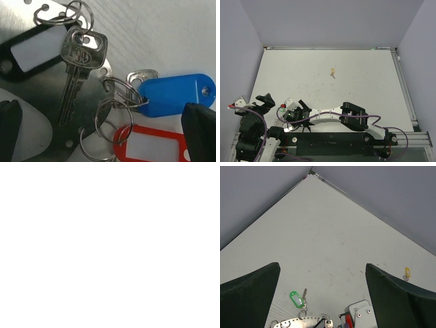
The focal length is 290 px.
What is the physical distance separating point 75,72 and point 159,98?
0.049 metres

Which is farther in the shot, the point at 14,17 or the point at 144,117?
the point at 144,117

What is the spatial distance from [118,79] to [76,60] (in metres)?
0.026

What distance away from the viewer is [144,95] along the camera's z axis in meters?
0.161

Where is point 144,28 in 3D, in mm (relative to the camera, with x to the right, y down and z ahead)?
(20, -29, 159)

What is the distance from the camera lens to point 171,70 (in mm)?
165

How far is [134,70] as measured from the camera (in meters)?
0.161

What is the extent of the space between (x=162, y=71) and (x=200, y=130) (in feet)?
0.162

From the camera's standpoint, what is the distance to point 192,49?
166mm

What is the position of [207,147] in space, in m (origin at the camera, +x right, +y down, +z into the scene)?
(0.040, 0.027, 0.116)

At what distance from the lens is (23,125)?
0.153 meters

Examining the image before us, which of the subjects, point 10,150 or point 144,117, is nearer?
point 10,150

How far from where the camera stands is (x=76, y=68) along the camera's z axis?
153 mm

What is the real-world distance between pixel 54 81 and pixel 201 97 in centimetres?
8.4

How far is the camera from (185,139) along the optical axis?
0.148m

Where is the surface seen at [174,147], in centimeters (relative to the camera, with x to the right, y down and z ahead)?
(3.7, 3.7, 16.0)

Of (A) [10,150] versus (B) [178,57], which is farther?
(B) [178,57]

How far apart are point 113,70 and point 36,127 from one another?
52 millimetres

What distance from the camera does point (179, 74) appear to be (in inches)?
6.56

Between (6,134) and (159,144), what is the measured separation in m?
0.080

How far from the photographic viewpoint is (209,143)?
115 millimetres
